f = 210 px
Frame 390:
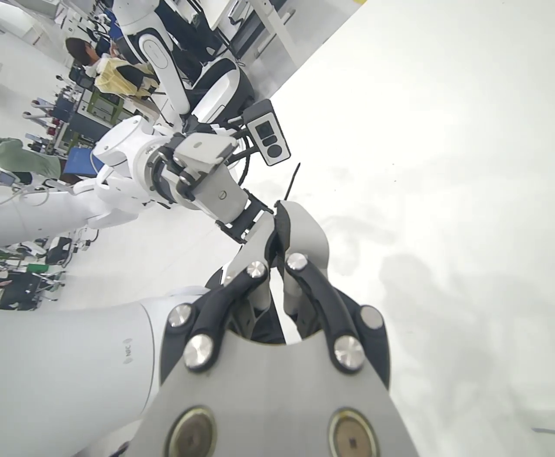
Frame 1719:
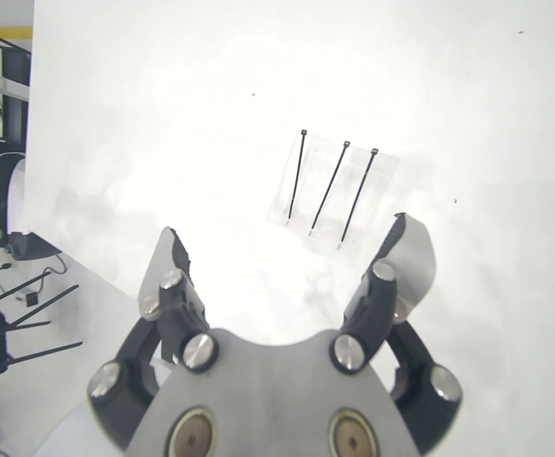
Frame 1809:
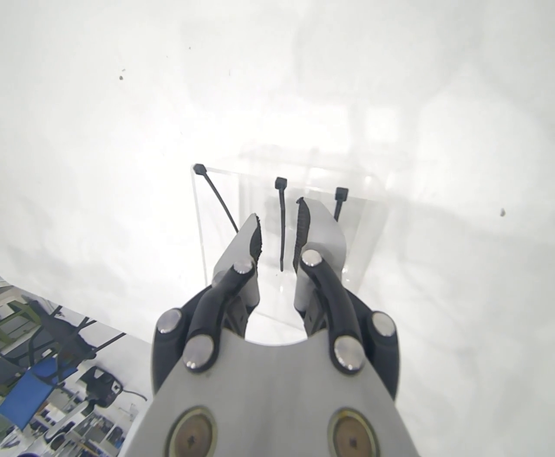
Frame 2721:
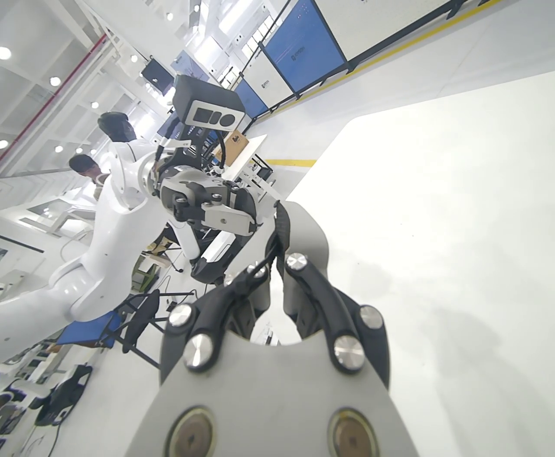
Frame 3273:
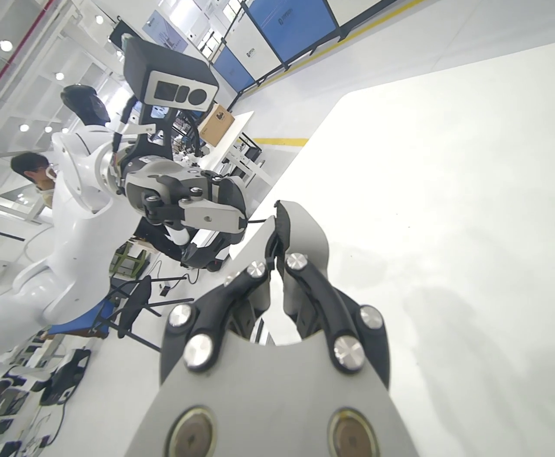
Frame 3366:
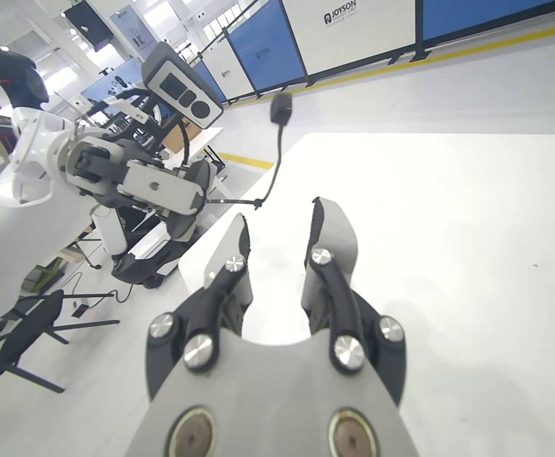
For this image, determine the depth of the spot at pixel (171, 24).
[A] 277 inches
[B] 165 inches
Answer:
[B] 165 inches
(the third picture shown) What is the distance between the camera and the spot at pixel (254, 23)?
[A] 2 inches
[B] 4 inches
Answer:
[B] 4 inches
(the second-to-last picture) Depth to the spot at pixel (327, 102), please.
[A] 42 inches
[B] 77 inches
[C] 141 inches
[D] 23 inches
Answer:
[B] 77 inches
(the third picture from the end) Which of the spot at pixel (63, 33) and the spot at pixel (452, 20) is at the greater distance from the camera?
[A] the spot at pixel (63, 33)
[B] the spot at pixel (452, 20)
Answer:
[A] the spot at pixel (63, 33)
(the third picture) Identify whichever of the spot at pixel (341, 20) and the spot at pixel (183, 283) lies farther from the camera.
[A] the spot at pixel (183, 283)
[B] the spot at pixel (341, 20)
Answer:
[A] the spot at pixel (183, 283)
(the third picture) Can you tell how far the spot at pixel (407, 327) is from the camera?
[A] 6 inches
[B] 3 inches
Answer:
[A] 6 inches
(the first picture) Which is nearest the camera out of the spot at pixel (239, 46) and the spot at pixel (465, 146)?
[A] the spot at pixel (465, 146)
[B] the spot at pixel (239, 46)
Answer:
[A] the spot at pixel (465, 146)
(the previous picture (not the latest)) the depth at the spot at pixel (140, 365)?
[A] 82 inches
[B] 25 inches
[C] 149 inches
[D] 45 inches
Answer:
[A] 82 inches
